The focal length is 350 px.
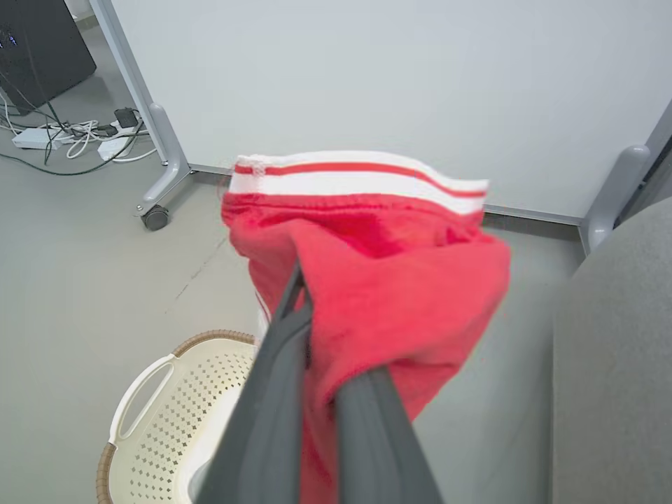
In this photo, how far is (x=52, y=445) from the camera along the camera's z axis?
0.509 meters

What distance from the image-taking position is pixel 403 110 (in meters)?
0.617

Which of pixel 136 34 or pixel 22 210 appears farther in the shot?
pixel 22 210

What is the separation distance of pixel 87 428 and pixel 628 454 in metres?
0.693

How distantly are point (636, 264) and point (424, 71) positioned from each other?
411 mm

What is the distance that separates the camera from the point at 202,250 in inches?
30.58

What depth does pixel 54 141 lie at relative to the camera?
3.895 feet

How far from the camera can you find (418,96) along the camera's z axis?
0.591 meters

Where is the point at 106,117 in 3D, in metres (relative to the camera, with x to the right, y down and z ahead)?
(-0.965, -0.564, 1.368)

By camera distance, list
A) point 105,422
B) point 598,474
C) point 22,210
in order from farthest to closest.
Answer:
point 22,210 → point 105,422 → point 598,474

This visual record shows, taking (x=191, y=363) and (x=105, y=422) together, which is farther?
(x=105, y=422)

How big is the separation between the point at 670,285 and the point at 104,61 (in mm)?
2535

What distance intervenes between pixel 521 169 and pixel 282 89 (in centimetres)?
47.4

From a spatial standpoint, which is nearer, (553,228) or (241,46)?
(241,46)

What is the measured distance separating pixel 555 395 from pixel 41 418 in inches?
30.44

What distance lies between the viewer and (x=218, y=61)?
25.80 inches

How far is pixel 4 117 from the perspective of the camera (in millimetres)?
1341

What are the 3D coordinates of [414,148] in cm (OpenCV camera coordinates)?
(15.1, -20.1, 66.2)

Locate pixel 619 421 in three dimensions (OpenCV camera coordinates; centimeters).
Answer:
(22.9, 13.6, 27.3)

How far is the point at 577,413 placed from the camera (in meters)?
0.339

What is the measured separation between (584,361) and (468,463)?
8.87 inches

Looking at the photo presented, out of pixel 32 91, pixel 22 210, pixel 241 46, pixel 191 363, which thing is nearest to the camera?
pixel 191 363

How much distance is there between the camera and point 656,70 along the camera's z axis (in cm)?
46.1
